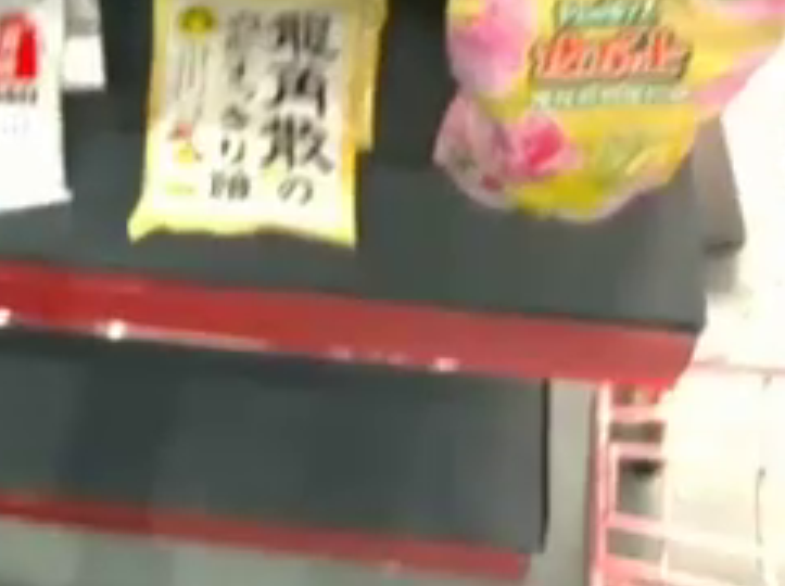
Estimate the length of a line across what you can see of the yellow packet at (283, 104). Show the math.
Real size: about 12.6 cm
Endpoints: (150, 96), (355, 109)
Size in the image = sqrt((355 - 150)^2 + (109 - 96)^2) = 205 px
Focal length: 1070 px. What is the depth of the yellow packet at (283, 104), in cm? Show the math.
Distance from the camera = focal length * real size / size in the image = 1070 * 12.6 / 205 = 65.8 cm
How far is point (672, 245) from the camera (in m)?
0.67
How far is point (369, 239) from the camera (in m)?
0.65
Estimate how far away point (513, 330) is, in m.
0.64
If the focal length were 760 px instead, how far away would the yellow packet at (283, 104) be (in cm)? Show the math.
Distance from the camera = focal length * real size / size in the image = 760 * 12.6 / 205 = 46.7 cm
